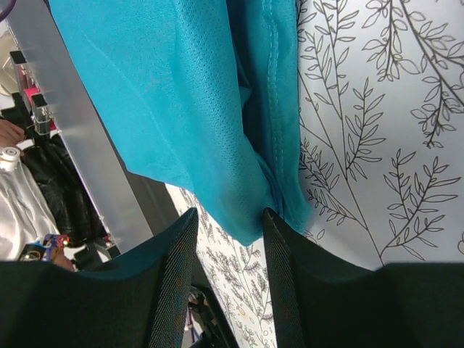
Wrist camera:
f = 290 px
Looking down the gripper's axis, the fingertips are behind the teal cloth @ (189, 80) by 0.019 metres.
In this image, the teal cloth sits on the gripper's left.
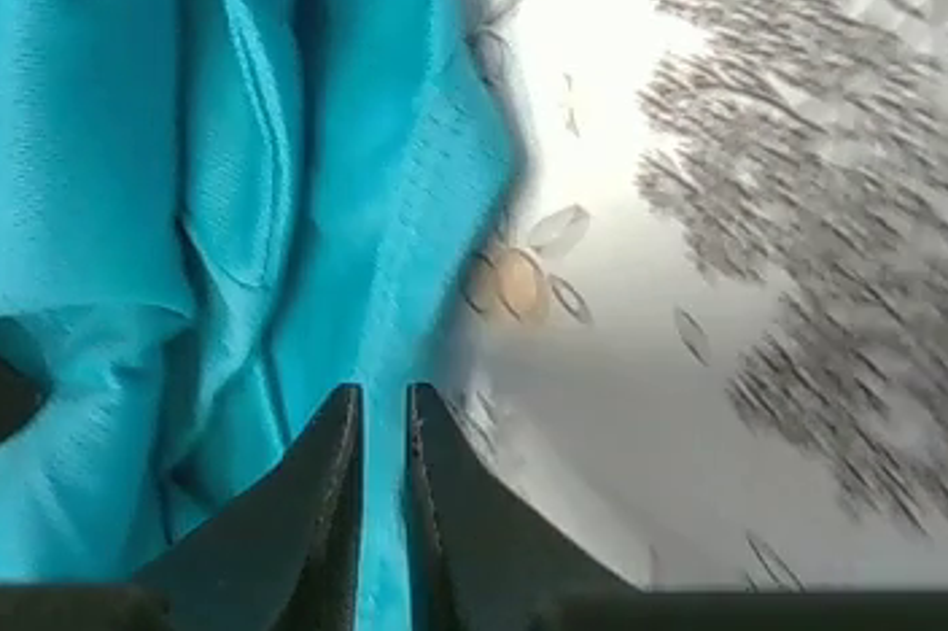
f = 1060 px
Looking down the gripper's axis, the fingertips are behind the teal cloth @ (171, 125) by 0.052 metres.
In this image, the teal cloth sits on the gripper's left.
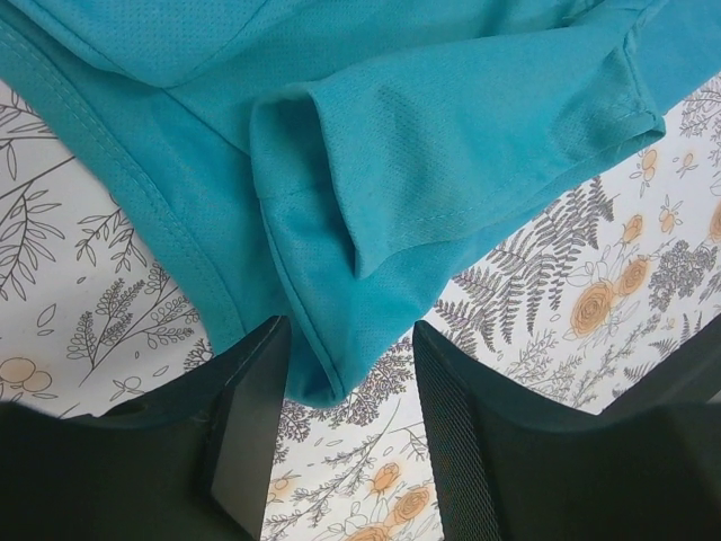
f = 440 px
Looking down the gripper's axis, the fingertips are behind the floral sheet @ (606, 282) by 0.100 metres.
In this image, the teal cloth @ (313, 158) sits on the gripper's left.
